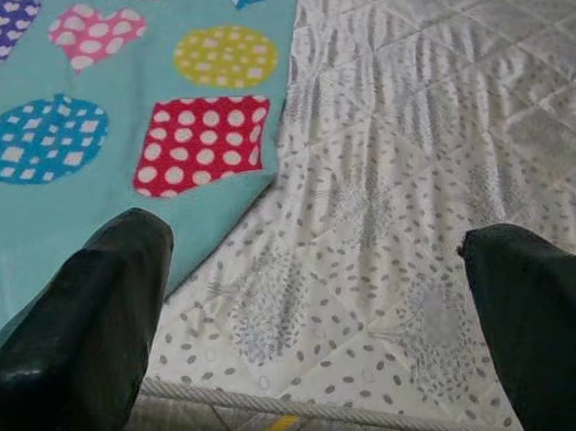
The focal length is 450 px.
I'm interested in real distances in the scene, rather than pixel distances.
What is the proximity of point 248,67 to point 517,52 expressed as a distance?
388 mm

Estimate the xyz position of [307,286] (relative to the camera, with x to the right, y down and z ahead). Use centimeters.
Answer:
(1.7, 6.3, 39.7)

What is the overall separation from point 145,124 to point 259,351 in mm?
279

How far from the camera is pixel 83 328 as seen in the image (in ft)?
0.199

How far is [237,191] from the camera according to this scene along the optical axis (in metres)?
0.431

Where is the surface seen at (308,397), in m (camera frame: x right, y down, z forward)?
(0.016, 0.140, 0.344)

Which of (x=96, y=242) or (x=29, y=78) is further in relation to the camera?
(x=29, y=78)

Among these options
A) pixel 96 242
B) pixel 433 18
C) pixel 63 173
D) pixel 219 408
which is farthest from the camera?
pixel 433 18

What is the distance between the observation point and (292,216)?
0.439m

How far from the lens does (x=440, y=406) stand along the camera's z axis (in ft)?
1.146

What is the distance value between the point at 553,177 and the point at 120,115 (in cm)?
48.8

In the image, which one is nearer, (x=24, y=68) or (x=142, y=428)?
(x=142, y=428)

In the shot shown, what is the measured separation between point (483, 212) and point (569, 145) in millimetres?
173

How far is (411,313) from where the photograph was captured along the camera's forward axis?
1.284ft

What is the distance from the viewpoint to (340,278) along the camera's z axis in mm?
405

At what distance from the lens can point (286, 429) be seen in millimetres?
337

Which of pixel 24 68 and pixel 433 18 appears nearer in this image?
pixel 24 68

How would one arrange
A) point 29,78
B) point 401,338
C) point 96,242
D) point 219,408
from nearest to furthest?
point 96,242 → point 219,408 → point 401,338 → point 29,78

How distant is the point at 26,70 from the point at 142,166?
21.3cm

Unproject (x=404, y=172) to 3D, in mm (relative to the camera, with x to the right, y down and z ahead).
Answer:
(126, -46, 486)

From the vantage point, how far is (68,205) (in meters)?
0.417

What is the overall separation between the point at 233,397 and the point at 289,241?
0.148 metres

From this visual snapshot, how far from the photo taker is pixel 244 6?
644 mm
